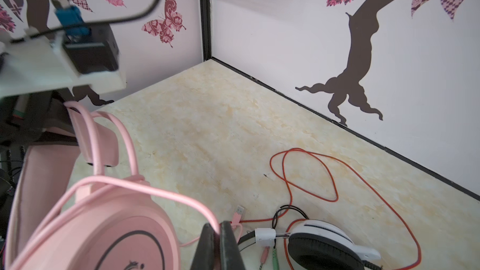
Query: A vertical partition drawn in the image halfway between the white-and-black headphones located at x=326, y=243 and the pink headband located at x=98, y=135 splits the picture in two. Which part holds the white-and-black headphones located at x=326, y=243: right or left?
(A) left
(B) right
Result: B
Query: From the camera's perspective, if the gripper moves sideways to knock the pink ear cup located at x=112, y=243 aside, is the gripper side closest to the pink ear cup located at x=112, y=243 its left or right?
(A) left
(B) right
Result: A
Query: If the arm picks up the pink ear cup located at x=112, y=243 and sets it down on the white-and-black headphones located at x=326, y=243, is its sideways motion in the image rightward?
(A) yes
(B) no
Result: A
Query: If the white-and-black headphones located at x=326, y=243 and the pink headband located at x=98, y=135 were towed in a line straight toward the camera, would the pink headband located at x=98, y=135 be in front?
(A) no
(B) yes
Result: B
